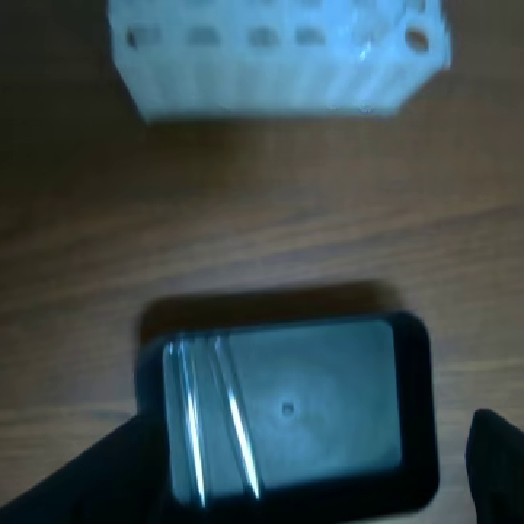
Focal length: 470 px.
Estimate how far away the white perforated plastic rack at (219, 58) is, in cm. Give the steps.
Physical size ~ 18.5 cm
Edge pixels: (114, 60), (449, 60)
Apparent size = 449 - 114 = 335 px
Depth = focal length * physical size / apparent size = 470 * 18.5 / 335 = 26.0 cm
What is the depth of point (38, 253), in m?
0.304
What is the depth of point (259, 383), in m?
0.325
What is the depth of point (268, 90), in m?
0.304
